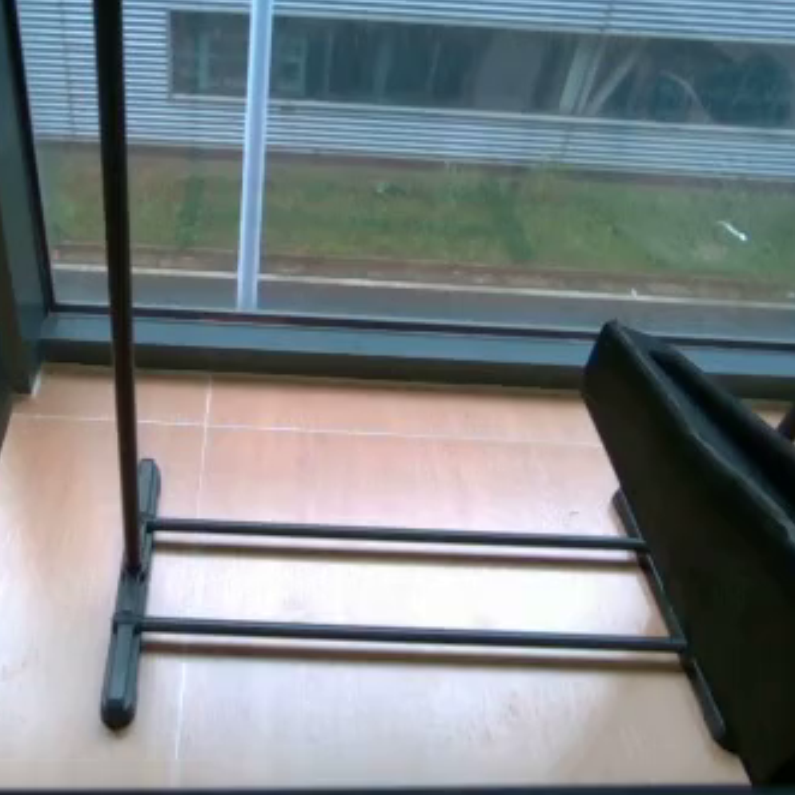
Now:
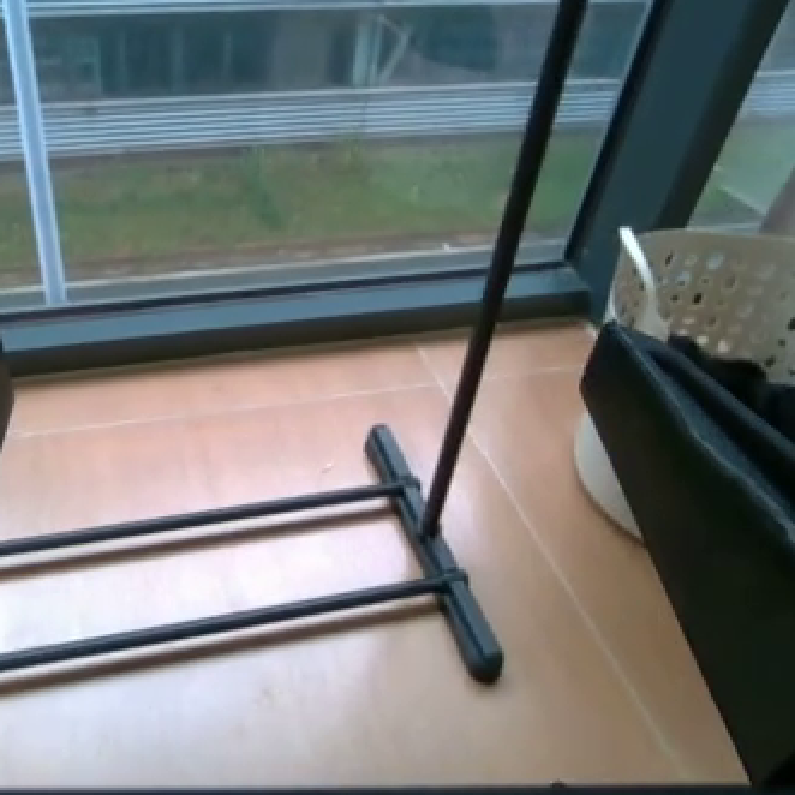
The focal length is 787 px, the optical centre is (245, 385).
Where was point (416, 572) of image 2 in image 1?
[660, 630]
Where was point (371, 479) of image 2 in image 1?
[617, 531]
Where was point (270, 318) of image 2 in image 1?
[523, 357]
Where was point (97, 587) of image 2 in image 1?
[357, 580]
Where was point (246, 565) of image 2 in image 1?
[493, 588]
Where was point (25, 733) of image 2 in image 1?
[294, 696]
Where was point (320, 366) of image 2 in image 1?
[567, 411]
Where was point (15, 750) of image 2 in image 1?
[286, 708]
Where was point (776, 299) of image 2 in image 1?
out of view
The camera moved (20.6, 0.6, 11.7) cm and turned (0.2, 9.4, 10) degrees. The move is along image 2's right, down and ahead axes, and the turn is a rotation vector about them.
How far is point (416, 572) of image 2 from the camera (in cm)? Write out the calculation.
In image 1: (660, 630)
Lens distortion: small
Without the rotation = (660, 630) rotated by (-0.2, -9.4, -10) degrees = (541, 556)
Parallax in x = 541 − 416 = 125 px
Pixels from centre = 541 − 245 = 296 px
Depth = (focal length × move right − pixels from centre × move ahead) ÷ parallax = (787 × 20.6 − 296 × 11.7) ÷ 125 = (16212.2 − 3463.2) ÷ 125 = 12749 ÷ 125 = 102.0 cm
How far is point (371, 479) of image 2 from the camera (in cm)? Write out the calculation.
In image 1: (617, 531)
Lens distortion: small
Without the rotation = (617, 531) rotated by (-0.2, -9.4, -10) degrees = (488, 473)
Parallax in x = 488 − 371 = 117 px
Pixels from centre = 488 − 245 = 243 px
Depth = (focal length × move right − pixels from centre × move ahead) ÷ parallax = (787 × 20.6 − 243 × 11.7) ÷ 117 = (16212.2 − 2843.1) ÷ 117 = 13369.1 ÷ 117 = 114.3 cm
